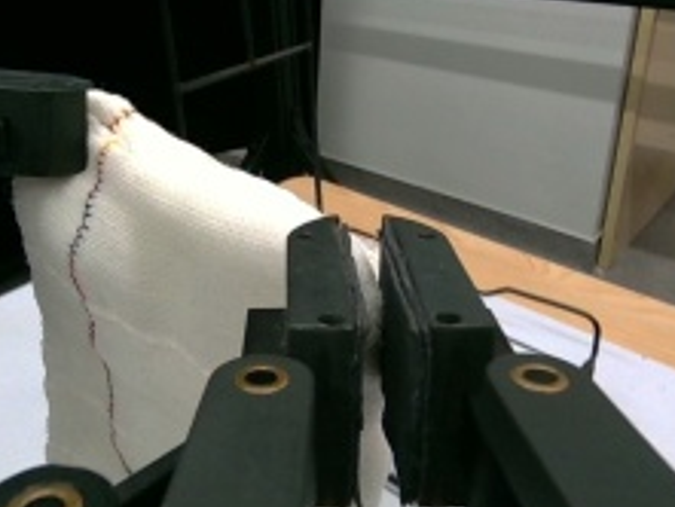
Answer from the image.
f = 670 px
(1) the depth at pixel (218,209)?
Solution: 0.151 m
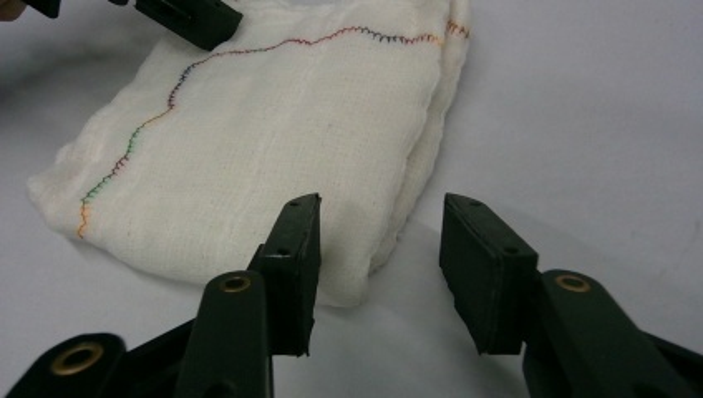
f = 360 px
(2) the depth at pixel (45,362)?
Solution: 0.053 m
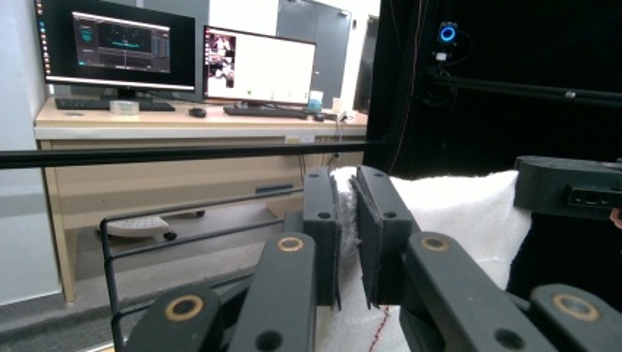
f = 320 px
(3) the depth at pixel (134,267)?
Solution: 1.507 m
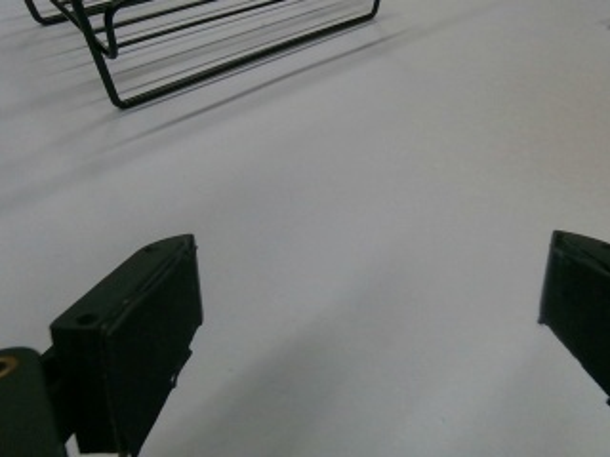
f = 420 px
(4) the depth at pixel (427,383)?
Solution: 0.142 m
